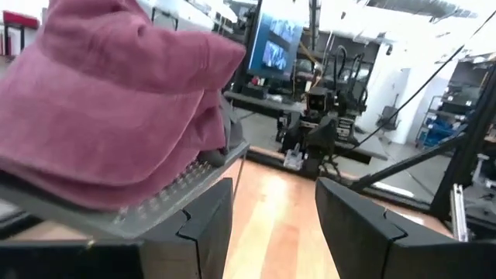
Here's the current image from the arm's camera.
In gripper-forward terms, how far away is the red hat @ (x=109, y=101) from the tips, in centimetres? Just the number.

7.8

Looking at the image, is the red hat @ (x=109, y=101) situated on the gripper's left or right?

left

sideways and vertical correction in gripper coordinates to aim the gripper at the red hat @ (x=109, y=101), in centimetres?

10.9 to the left / 2.2 up

